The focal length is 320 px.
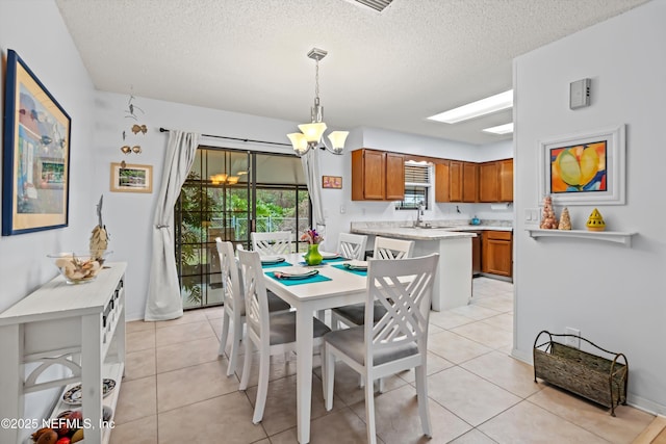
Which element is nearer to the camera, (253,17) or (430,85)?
(253,17)

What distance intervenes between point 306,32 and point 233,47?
2.02 feet

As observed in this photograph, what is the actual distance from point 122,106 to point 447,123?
4.09 m

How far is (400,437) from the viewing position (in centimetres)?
174

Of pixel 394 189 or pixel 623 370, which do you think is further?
pixel 394 189

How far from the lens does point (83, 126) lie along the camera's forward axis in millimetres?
2879

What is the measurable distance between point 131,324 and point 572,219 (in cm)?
421

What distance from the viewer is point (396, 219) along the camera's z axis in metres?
5.59

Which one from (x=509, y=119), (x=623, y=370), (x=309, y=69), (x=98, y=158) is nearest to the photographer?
(x=623, y=370)

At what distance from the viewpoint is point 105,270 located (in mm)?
2137

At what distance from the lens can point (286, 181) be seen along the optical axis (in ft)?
15.2

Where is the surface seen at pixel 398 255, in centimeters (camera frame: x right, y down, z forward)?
(55, 28, 271)

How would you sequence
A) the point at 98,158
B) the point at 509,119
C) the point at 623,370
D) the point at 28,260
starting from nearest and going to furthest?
the point at 28,260
the point at 623,370
the point at 98,158
the point at 509,119

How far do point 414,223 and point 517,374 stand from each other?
354 centimetres

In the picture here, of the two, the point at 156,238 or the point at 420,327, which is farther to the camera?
the point at 156,238

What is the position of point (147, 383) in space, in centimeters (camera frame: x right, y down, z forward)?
(-132, 115, 230)

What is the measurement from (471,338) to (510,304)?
4.77 feet

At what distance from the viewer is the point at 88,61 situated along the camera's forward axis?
2.77 meters

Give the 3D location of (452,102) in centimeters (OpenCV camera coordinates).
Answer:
(138, -139, 376)

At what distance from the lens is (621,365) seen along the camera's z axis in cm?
206

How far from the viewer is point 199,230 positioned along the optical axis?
4.06 metres

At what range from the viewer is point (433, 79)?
3127 millimetres

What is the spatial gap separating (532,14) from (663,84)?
0.88 meters
